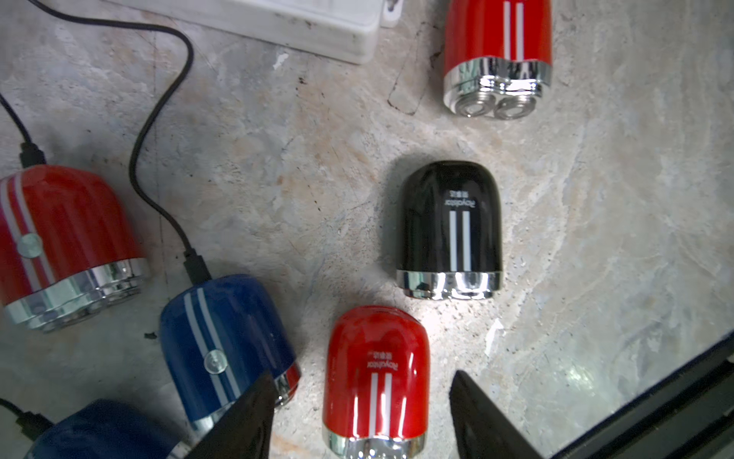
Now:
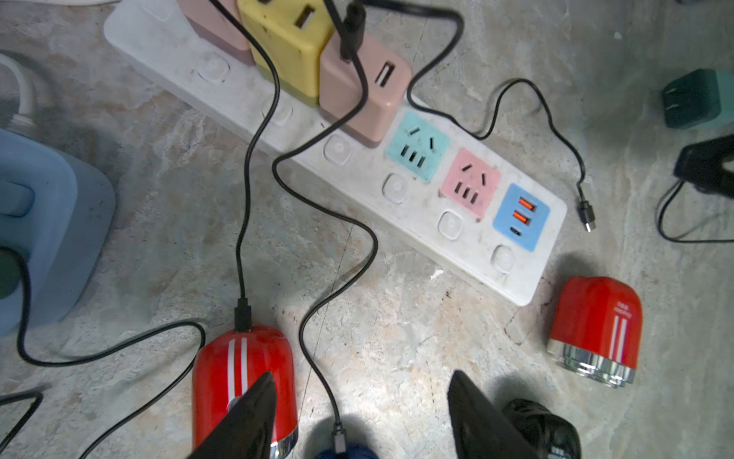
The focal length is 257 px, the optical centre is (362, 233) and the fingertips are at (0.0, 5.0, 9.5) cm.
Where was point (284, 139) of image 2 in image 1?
out of view
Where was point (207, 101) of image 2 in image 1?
out of view
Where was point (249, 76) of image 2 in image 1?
out of view
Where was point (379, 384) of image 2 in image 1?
[246, 209]
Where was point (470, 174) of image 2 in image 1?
out of view
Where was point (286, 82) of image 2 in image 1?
out of view
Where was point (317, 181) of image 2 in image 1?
out of view
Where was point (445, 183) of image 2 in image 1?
out of view
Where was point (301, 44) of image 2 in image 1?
out of view
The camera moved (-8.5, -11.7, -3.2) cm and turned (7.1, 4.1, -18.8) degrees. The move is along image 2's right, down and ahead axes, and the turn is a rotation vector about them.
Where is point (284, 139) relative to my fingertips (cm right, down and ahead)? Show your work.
Match in image 1: out of view, so can't triangulate
Depth ≈ 15.3 cm
Right of the camera ≈ -4.6 cm
Down from the camera ≈ -5.3 cm
From the fingertips = (right, down, depth) − fingertips = (-4.6, -5.3, 15.3) − (0.0, 5.0, 9.5) = (-4.6, -10.3, 5.8) cm
Between the fingers? no
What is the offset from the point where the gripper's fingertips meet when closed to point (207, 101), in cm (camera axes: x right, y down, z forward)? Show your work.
Match in image 1: out of view, so can't triangulate
Depth ≈ 14.8 cm
Right of the camera ≈ -9.0 cm
Down from the camera ≈ -7.1 cm
From the fingertips = (right, down, depth) − fingertips = (-9.0, -7.1, 14.8) − (0.0, 5.0, 9.5) = (-9.0, -12.1, 5.3) cm
Between the fingers? no
